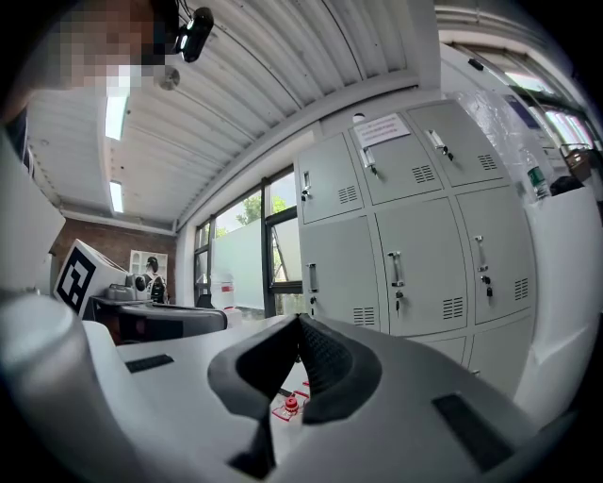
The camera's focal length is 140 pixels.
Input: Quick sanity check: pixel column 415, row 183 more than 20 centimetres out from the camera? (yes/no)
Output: yes
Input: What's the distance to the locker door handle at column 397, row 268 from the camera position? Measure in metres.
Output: Looks like 0.396 metres.
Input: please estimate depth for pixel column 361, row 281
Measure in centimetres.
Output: Pixel column 361, row 281 sits about 44.9 centimetres away.
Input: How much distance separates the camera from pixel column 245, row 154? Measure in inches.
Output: Approximately 64.9 inches.
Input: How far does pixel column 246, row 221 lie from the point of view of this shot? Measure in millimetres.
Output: About 2109 millimetres.
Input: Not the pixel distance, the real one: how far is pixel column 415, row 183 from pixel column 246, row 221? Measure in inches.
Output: They're about 83.7 inches apart.
